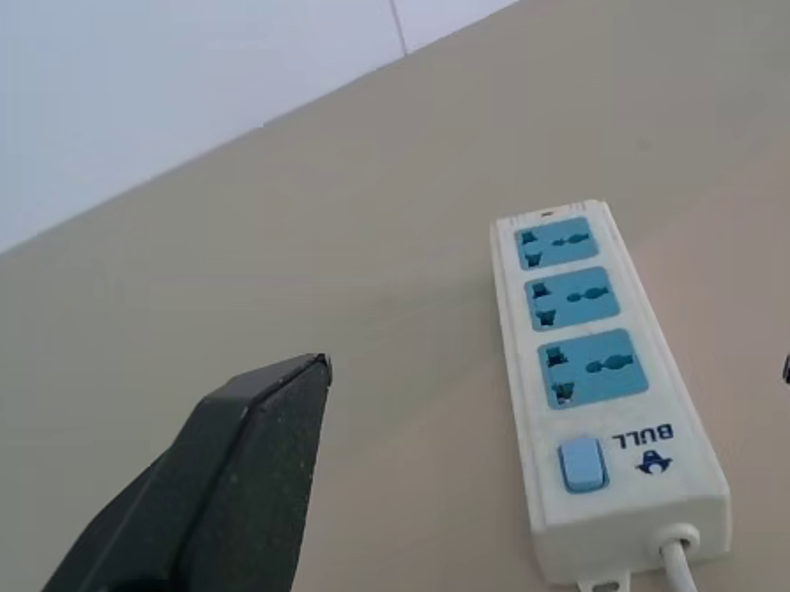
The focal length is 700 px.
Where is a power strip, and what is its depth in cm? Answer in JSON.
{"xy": [624, 479], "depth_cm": 19.3}
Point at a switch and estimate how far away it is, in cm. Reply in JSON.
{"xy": [582, 456], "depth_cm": 19.9}
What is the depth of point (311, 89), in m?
0.65
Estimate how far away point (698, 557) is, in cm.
19.9
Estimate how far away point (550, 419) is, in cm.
21.7
